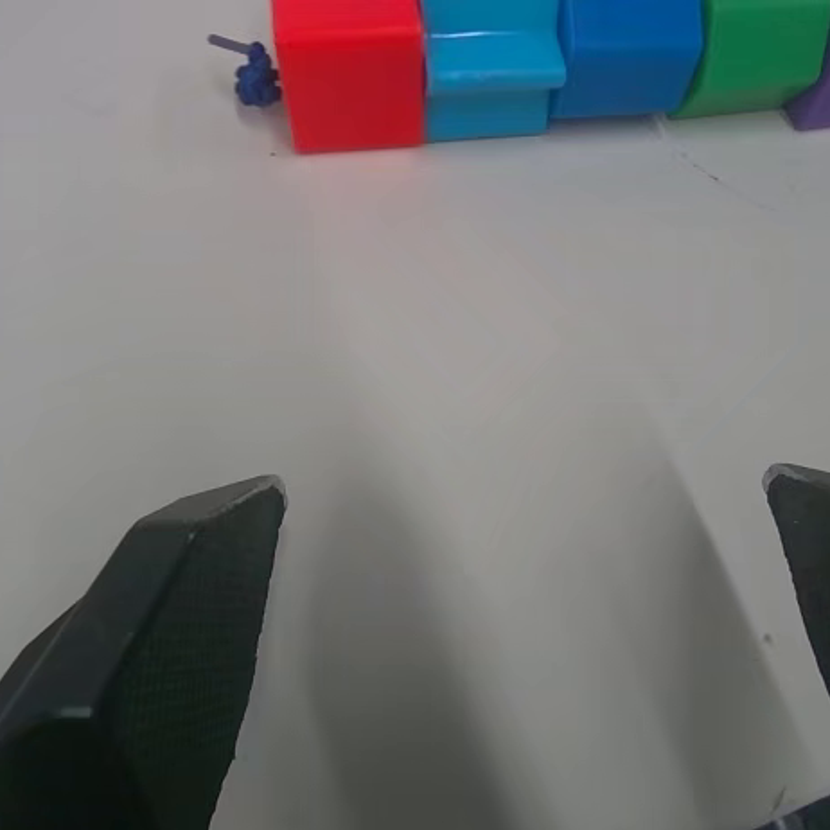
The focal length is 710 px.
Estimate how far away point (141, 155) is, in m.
0.16
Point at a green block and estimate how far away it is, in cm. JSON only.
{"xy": [764, 45], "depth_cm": 15.7}
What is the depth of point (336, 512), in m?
0.12
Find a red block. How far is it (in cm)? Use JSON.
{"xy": [349, 54], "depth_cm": 13.8}
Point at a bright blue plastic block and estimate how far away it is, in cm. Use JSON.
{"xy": [633, 52], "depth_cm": 15.0}
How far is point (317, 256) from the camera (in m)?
0.15
